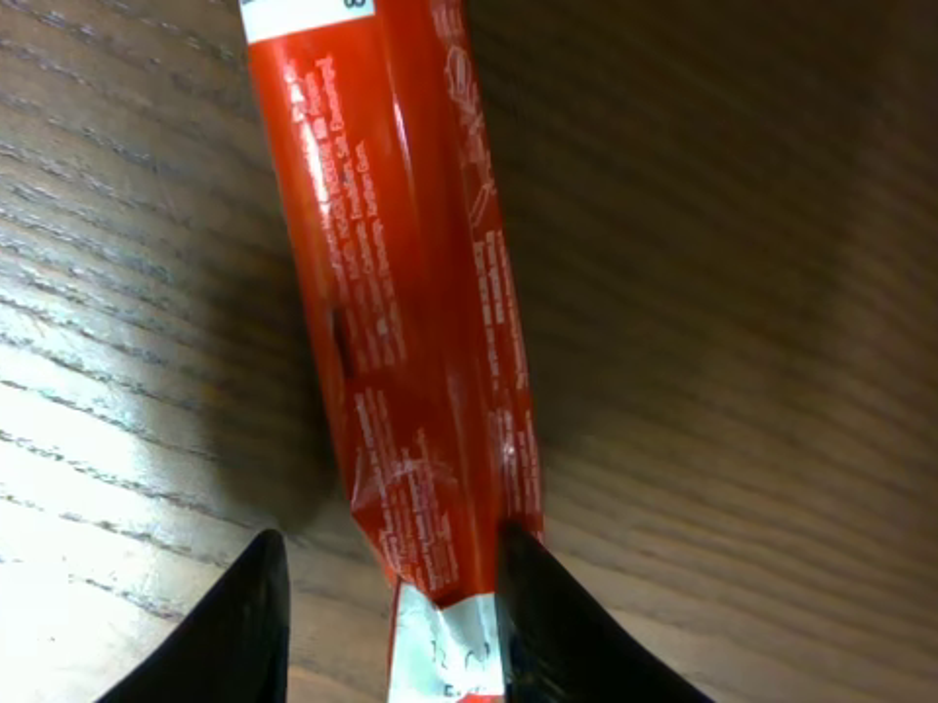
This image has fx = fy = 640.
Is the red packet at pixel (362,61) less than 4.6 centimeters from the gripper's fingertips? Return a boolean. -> False
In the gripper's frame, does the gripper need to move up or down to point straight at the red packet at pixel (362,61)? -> Up
